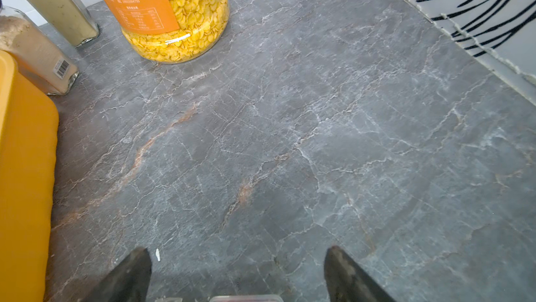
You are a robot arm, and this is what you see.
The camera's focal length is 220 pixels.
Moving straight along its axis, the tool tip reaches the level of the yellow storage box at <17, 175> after 7.4 centimeters.
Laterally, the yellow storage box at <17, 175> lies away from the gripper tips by 17.4 centimeters to the left.
